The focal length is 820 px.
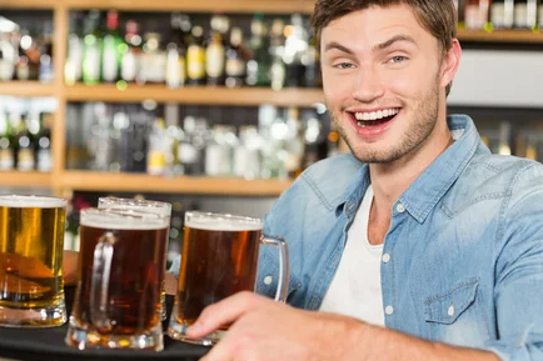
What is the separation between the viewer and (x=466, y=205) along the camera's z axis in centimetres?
117

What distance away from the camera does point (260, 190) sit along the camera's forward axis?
3.19m

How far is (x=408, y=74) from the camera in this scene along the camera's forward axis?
1276 millimetres

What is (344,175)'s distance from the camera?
151 centimetres

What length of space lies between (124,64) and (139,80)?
9cm

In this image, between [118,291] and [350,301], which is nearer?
[118,291]

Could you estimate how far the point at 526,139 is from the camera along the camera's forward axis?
3.47 m

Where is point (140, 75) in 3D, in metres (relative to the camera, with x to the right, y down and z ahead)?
(-0.53, -0.43, 3.32)

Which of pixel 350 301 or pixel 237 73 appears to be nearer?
pixel 350 301

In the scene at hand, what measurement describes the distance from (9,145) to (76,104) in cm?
34

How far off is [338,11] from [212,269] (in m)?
0.56

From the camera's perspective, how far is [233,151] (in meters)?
3.37

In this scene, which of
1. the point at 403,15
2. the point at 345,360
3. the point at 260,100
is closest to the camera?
the point at 345,360

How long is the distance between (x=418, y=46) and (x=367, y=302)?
1.33ft

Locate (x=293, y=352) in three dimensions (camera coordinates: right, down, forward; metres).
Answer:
(0.02, 0.16, 0.75)

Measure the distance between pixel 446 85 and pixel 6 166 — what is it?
2397 millimetres

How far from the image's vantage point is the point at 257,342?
73 cm

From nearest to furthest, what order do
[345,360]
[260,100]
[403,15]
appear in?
[345,360] → [403,15] → [260,100]

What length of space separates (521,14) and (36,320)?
110 inches

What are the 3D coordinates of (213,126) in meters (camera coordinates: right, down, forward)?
(-0.25, -0.23, 3.51)

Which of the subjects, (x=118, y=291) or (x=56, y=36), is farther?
(x=56, y=36)

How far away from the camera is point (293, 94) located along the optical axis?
319 cm

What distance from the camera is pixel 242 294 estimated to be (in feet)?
2.55
